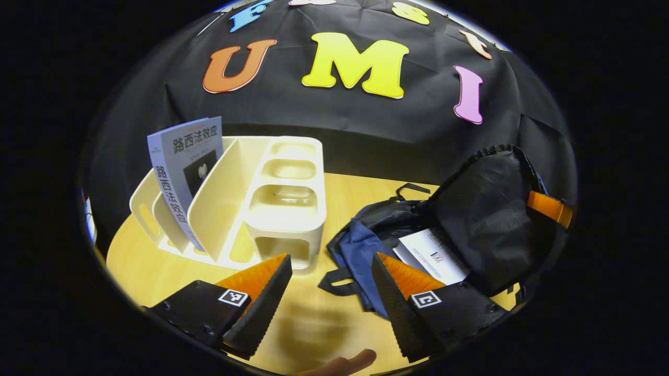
Say the depth of the spot at pixel x=354, y=200.

0.476 metres

What's the distance from my viewpoint to the spot at pixel x=385, y=136?

0.523 metres

Which of these is closer to the viewer: the spot at pixel x=250, y=296 or the spot at pixel x=205, y=163?

the spot at pixel x=250, y=296

I'm trying to tell which is farther from the camera, the spot at pixel x=262, y=223 or the spot at pixel x=428, y=254.

the spot at pixel x=428, y=254

Tell me how far into the scene the spot at pixel x=219, y=284 sits, measured from the camera.

0.070 metres

